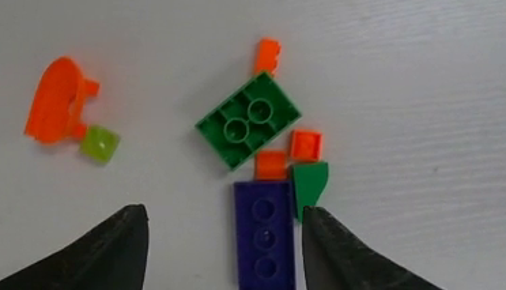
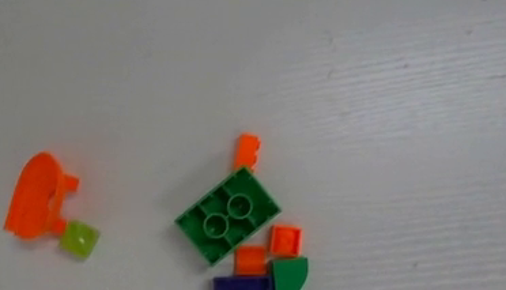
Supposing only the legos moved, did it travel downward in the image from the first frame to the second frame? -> Yes
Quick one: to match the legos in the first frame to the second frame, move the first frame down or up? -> Down
